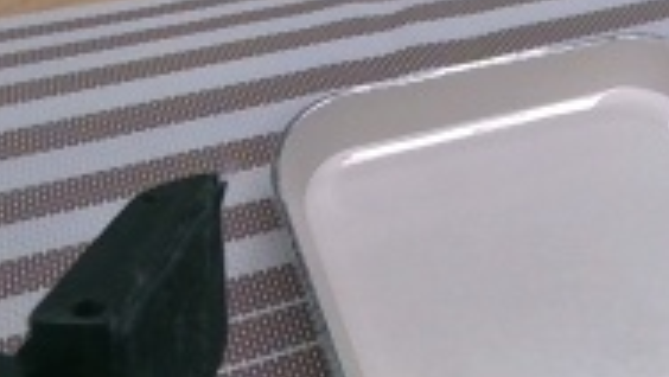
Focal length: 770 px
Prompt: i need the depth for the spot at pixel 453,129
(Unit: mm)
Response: Estimated at 242 mm.

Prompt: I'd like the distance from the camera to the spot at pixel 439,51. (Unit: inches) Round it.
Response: Depth: 10 in.

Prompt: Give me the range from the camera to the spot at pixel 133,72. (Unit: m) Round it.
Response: The camera is 0.25 m from the spot at pixel 133,72.

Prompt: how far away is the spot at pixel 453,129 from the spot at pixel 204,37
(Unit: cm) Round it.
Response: approx 9 cm

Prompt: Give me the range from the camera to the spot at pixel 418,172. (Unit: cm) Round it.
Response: Somewhere near 23 cm.

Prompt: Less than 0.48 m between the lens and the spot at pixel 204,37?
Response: yes

